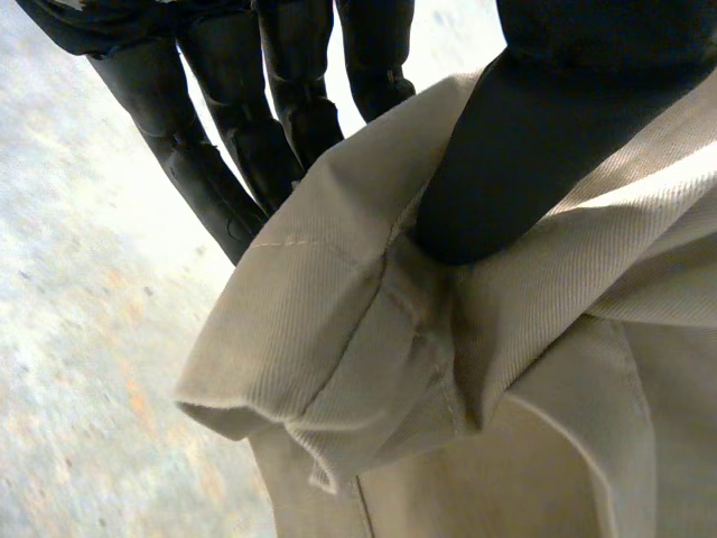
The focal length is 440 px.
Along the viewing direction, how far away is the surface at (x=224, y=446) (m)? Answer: 0.587 meters
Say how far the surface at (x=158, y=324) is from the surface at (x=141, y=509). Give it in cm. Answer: 24.6 centimeters
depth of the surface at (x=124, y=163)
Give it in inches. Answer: 29.2 inches
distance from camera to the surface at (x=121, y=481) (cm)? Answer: 57.8 centimeters
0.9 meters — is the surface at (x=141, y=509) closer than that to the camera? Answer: yes
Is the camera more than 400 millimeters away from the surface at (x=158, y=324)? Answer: yes
